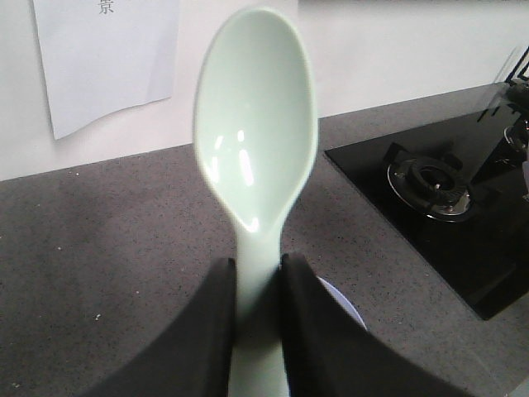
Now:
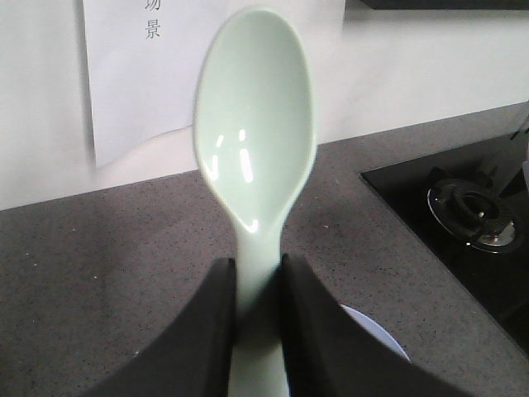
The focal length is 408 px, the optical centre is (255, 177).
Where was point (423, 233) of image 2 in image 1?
[381, 205]
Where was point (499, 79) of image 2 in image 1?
[461, 61]
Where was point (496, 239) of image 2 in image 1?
[451, 209]
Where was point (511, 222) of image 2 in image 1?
[466, 193]
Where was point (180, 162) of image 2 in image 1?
[145, 140]
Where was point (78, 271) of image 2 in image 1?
[42, 243]
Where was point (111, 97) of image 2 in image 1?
[68, 71]
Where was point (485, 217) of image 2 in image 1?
[441, 189]
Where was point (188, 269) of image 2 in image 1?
[151, 240]
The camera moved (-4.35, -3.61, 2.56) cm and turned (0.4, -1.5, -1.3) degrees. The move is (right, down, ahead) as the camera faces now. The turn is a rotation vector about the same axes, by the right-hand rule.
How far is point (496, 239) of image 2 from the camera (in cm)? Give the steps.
Same point in image 1: (451, 209)
Lens distortion: small
With the camera's turn undone = (451, 209) rotated by (-0.4, 1.5, 1.3) degrees = (464, 217)
Shift in x = 464 - 496 = -32 px
Pixels from centre = 464 - 255 = 209 px
Depth = (focal length * move right - pixels from centre * move ahead) / shift = (408 * (-4.35) - 209 * 2.56) / (-32) = (-1774.8 - 535.04) / (-32) = -2309.84 / (-32) = 72.2 cm
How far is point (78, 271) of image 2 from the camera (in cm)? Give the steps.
Same point in image 1: (42, 243)
Lens distortion: small
With the camera's turn undone = (42, 243) rotated by (-0.4, 1.5, 1.3) degrees = (54, 240)
Shift in y = 240 - 271 = -31 px
Pixels from centre = 240 - 177 = 63 px
Depth = (focal length * move down - pixels from centre * move ahead) / shift = (408 * (-3.61) - 63 * 2.56) / (-31) = (-1472.88 - 161.28) / (-31) = -1634.16 / (-31) = 52.7 cm
